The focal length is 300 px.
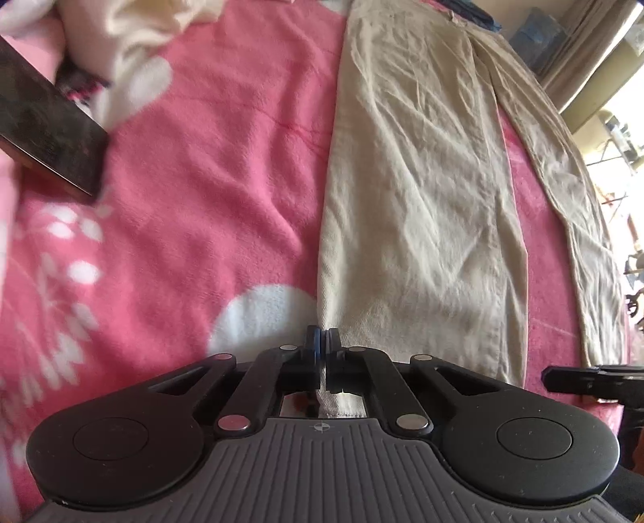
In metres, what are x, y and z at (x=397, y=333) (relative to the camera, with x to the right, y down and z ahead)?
(0.043, 0.038, 0.169)

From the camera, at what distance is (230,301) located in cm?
14.7

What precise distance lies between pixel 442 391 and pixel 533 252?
0.783 ft

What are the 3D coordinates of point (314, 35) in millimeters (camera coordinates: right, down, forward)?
(-10, -257, 262)

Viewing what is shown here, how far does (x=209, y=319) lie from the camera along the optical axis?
139 mm

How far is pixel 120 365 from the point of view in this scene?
11.5cm

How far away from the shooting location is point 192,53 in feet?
0.669

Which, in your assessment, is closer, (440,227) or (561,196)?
(440,227)

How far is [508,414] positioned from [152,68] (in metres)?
0.309

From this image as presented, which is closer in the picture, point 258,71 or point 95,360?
point 95,360

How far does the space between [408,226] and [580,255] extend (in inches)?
9.44

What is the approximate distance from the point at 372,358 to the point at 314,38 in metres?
0.322

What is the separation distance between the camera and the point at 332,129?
210 mm

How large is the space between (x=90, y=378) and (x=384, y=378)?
13.4 centimetres

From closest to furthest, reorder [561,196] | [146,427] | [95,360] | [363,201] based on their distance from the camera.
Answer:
[146,427]
[95,360]
[363,201]
[561,196]

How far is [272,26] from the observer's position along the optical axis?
0.822 feet

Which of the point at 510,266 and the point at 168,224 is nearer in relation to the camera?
the point at 168,224

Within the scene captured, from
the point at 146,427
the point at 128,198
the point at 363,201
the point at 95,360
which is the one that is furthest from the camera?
the point at 363,201

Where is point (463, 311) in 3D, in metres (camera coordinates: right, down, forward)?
(0.094, 0.029, 0.186)

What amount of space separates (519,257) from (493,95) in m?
0.270

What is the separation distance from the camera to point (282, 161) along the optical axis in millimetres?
186

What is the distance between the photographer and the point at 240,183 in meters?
0.169

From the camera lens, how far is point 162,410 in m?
0.060
